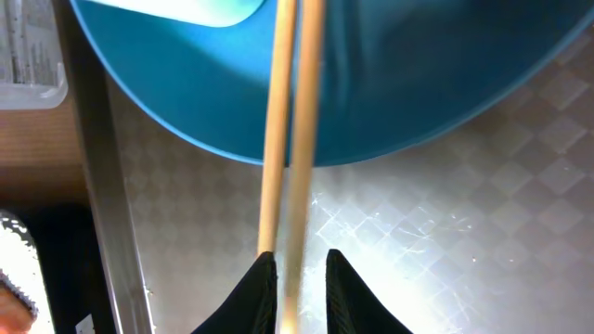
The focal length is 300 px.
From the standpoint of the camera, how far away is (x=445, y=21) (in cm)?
11.8

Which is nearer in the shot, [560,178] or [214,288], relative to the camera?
[560,178]

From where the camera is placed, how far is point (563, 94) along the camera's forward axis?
119 millimetres

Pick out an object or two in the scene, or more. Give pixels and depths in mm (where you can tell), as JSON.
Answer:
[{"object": "dark-blue plate", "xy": [418, 74], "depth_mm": 123}, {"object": "wooden chopsticks", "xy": [277, 122]}]

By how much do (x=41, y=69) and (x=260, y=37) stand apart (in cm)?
13.8

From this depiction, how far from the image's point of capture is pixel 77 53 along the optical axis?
0.176m

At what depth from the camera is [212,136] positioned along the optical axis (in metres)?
0.119

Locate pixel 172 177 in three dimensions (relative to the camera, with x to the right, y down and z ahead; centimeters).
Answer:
(-7.5, 0.7, 18.4)

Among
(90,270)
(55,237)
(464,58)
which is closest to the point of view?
(464,58)

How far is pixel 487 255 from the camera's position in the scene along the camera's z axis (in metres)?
0.137

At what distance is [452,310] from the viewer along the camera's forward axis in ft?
0.480

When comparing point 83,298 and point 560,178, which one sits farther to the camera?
point 83,298

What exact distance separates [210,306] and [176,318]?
31 mm

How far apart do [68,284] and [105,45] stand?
0.156 m

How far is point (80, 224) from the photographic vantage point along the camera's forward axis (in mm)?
204

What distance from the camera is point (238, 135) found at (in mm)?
122

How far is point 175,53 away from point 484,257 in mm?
174

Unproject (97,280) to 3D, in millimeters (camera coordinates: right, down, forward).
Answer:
(-139, 81, 211)
